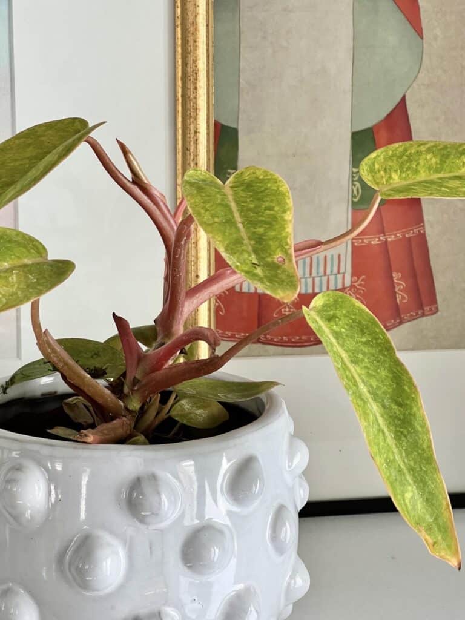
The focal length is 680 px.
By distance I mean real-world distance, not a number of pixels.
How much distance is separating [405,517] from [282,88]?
532 mm

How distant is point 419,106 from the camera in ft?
2.59

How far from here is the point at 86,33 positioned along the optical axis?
0.72 m

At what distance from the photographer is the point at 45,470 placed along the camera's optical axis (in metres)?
0.41

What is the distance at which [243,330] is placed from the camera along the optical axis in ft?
2.60

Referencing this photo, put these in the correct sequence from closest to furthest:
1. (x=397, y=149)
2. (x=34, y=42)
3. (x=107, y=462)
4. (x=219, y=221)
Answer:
(x=219, y=221)
(x=107, y=462)
(x=397, y=149)
(x=34, y=42)

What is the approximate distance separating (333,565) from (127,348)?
411mm

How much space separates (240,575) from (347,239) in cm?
25

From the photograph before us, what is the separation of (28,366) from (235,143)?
13.6 inches

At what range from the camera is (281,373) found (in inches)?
31.6

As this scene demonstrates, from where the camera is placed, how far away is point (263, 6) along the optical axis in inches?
29.2

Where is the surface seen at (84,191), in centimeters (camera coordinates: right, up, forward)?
(-16, 13, 75)

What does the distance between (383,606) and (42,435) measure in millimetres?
378

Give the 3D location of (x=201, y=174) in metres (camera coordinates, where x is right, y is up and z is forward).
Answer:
(-0.02, 0.08, 0.41)

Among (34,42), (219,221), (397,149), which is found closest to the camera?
(219,221)

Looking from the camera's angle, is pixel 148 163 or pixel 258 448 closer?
pixel 258 448

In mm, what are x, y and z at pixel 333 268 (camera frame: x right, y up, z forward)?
(120, 49, 800)

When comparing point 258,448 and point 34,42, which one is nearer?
point 258,448

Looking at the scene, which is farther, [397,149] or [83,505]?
[397,149]

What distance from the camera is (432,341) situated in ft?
2.73

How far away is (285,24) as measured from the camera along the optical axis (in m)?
0.75

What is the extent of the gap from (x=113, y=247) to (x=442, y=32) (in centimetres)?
46

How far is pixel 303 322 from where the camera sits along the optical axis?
81 cm
